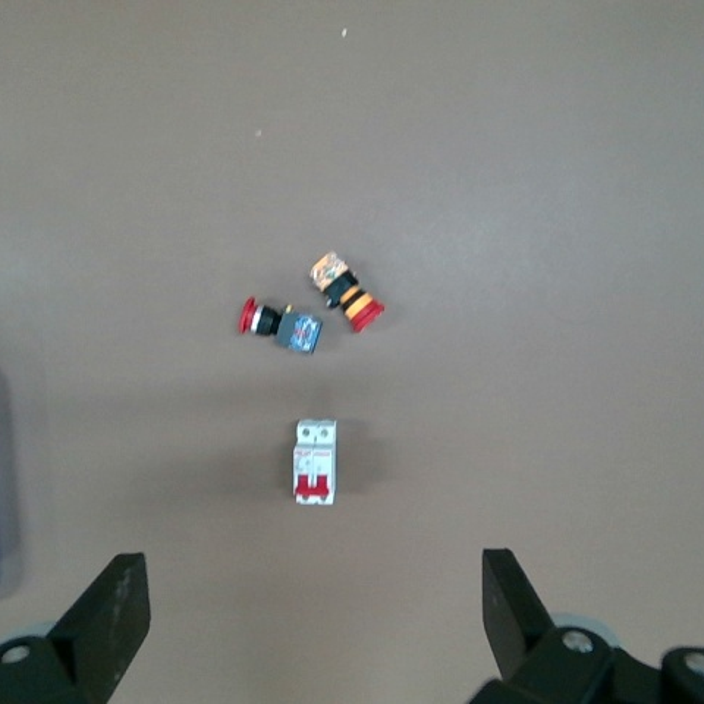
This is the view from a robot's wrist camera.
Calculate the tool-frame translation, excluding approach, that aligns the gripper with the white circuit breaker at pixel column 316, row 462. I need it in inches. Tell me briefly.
Move 0.8 in to the left and 3.2 in down.
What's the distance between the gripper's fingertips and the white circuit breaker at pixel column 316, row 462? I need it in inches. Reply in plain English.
Straight-line range from the fingertips to the white circuit breaker at pixel column 316, row 462: 14.2 in.
